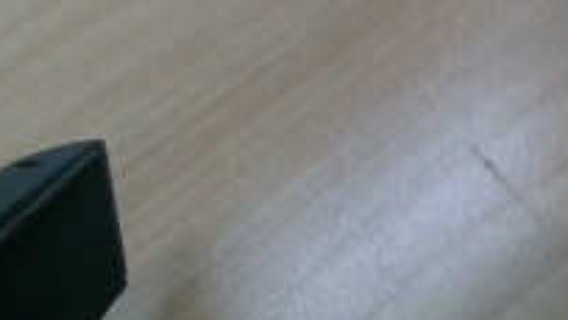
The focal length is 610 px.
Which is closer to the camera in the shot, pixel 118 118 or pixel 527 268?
pixel 527 268

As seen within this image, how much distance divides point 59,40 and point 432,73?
0.262ft

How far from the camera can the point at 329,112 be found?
0.392ft

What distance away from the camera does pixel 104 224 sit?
0.089m

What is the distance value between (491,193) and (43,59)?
9.7 centimetres

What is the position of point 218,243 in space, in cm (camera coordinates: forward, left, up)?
(11.3, 1.1, -1.5)

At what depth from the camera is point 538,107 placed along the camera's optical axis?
11.2 cm

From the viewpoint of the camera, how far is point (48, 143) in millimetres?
129

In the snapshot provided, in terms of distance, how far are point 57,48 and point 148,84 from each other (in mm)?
23

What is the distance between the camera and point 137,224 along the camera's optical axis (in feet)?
0.385

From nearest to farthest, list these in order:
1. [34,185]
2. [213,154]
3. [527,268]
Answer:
[34,185] < [527,268] < [213,154]

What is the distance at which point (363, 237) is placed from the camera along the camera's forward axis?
10.8 cm

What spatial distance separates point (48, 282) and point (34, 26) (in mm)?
82

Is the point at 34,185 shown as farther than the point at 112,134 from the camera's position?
No

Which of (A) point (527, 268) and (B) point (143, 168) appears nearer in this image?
(A) point (527, 268)

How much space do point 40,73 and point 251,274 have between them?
0.064 m

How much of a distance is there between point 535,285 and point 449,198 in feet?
0.071

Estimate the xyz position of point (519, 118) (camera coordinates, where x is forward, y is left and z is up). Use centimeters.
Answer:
(11.2, -4.6, 0.8)

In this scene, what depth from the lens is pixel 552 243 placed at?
101mm

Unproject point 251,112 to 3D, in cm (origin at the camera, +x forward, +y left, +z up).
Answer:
(12.3, 0.6, 0.9)

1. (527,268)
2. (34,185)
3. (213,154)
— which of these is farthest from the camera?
(213,154)

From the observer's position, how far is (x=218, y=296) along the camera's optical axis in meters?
0.108

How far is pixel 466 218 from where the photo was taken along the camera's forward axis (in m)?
0.105
